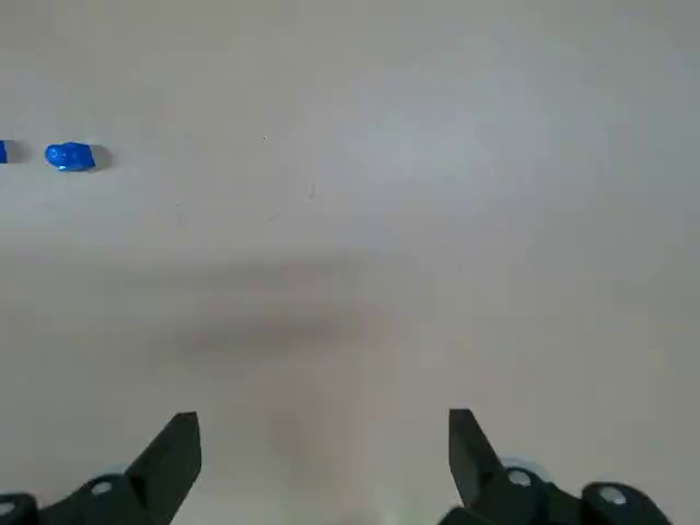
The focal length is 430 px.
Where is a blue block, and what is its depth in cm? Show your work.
Position in the image: (71, 155)
Edge pixels: (70, 142), (70, 171)
Size in the image = 171 - 142 = 29 px
Real size: about 3.6 cm
Depth = focal length * real size / size in the image = 430 * 3.6 / 29 = 53.4 cm
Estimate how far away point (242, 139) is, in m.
0.581
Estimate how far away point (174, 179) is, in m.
0.591
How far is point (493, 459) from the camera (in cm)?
10.8
